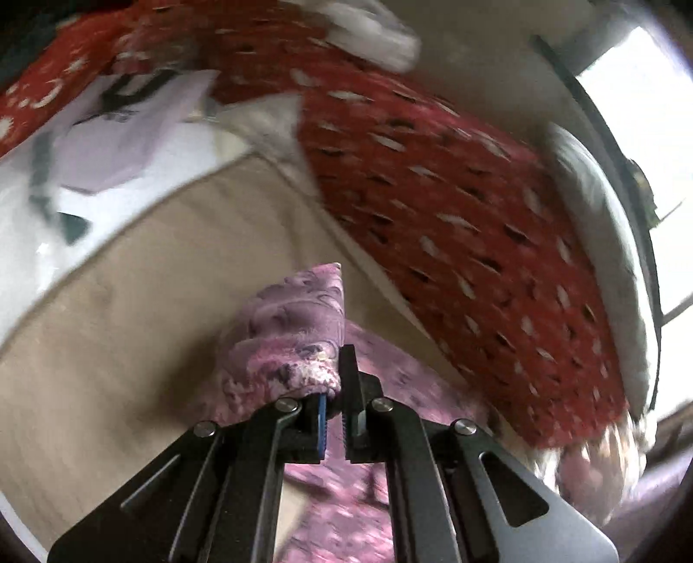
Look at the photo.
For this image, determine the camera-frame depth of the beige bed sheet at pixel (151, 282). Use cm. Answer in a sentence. The beige bed sheet at pixel (151, 282) lies at roughly 21.0 centimeters from the camera.
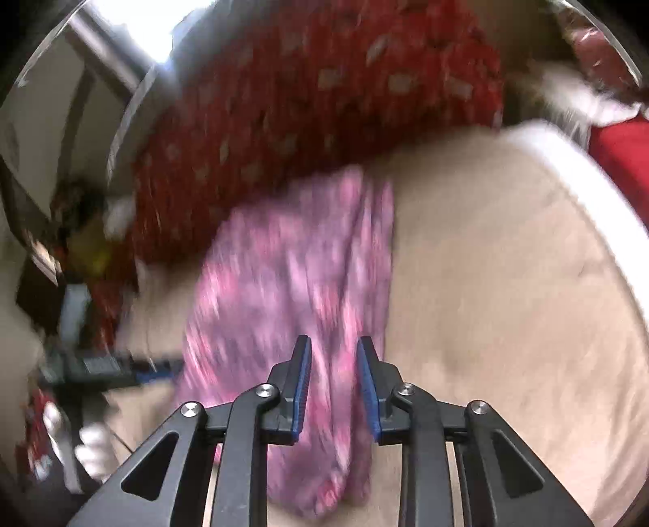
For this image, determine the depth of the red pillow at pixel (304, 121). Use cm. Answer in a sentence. The red pillow at pixel (304, 121) lies at roughly 31.9 centimeters from the camera.
